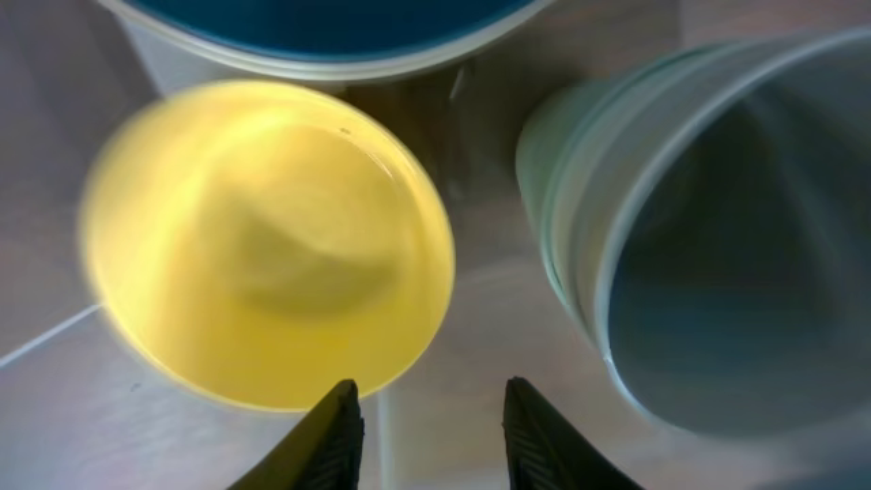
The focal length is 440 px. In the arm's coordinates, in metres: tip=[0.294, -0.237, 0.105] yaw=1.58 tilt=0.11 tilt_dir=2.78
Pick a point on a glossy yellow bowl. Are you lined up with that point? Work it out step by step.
Glossy yellow bowl: pixel (267, 244)
Going straight down, the gripper lands at: (426, 240)
Error right in the picture ≈ -0.071 m
Error up in the picture ≈ -0.004 m
Picture right, in the arm's axes = (cos(yaw), sin(yaw)) = (cos(1.58), sin(1.58)) = (-0.009, 1.000)
Picture up, in the arm's axes = (-sin(yaw), cos(yaw)) = (-1.000, -0.009)
Move = error right * picture right + error up * picture up = -0.071 * (-0.009, 1.000) + (-0.004) * (-1.000, -0.009) = (0.005, -0.071) m
Target = tip + move = (0.294, -0.237) + (0.005, -0.071) = (0.299, -0.308) m
Distance to move = sqrt(0.005^2 + (-0.071)^2) = 0.071 m
Lined up (within 0.02 m)? 0.071 >= 0.02, so no
